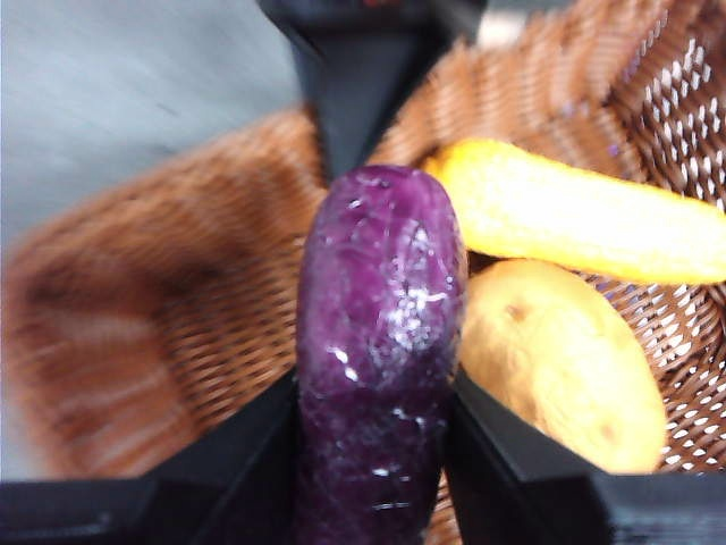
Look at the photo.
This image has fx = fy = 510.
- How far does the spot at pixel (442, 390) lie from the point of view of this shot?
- 10.1 centimetres
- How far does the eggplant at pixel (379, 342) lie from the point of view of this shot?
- 9.1 centimetres
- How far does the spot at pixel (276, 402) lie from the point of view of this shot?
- 10.5 centimetres
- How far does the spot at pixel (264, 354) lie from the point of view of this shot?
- 22.8 centimetres
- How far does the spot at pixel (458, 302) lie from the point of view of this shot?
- 9.7 centimetres
